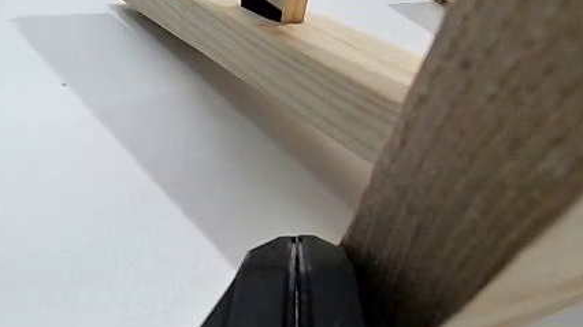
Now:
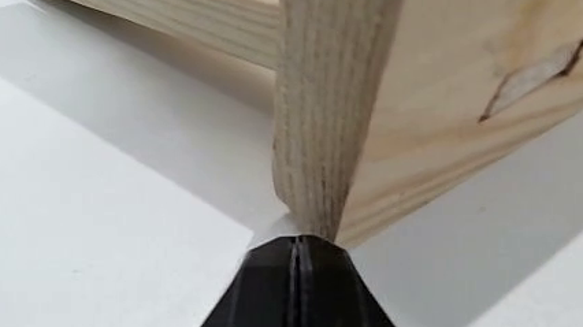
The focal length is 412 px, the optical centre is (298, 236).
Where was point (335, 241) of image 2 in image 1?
out of view
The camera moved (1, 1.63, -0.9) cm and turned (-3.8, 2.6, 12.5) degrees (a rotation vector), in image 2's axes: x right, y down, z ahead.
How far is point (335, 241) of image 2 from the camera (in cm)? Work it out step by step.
Same point in image 1: out of view, so can't triangulate
Depth by eye ≈ 9.8 cm
